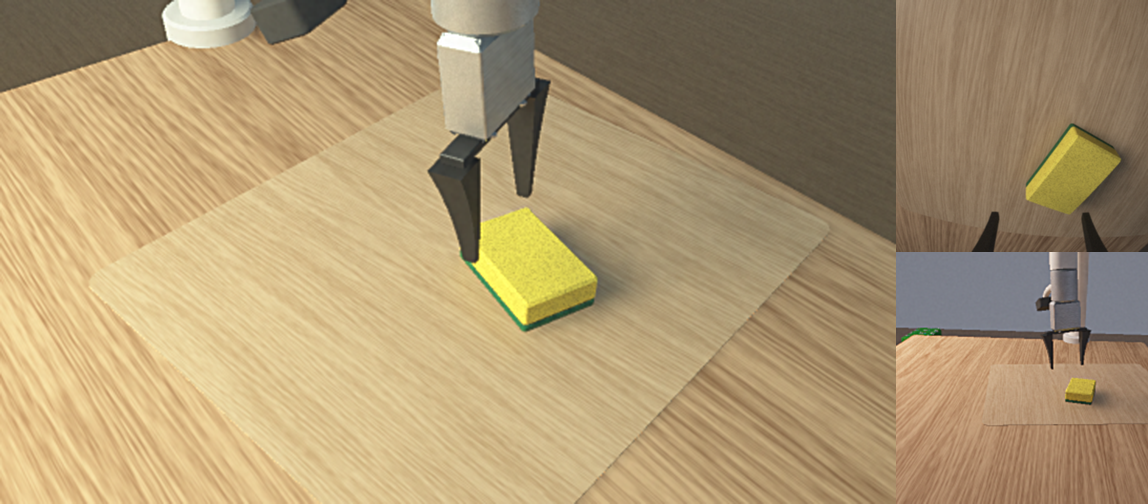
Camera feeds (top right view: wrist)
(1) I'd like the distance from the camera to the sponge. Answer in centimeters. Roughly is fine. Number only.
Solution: 18
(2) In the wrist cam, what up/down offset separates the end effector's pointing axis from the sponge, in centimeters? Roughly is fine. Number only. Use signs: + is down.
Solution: -1
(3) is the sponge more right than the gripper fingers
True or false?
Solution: True.
